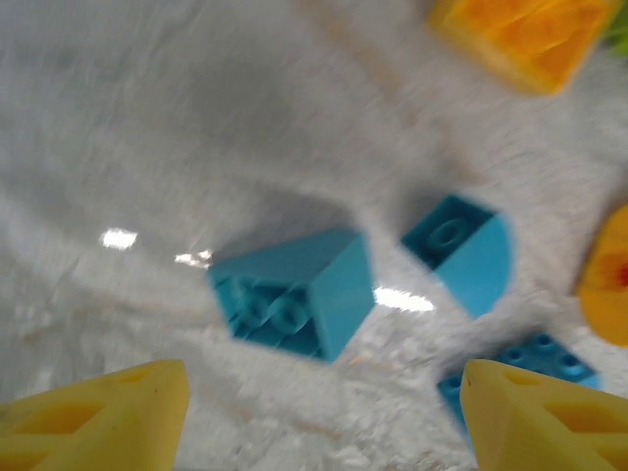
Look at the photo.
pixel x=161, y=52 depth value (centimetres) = 12
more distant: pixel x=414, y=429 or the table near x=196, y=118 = pixel x=414, y=429
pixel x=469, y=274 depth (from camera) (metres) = 0.13
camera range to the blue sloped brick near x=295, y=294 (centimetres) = 13
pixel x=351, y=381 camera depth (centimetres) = 18
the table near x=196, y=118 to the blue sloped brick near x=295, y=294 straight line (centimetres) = 7
